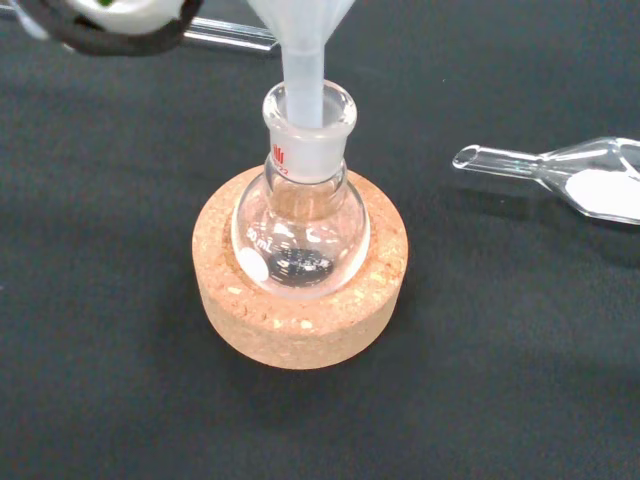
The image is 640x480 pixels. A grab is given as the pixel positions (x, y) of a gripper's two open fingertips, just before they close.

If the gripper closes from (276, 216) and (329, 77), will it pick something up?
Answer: No

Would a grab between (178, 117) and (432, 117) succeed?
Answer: Yes

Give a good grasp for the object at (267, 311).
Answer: [[203, 129], [407, 150]]

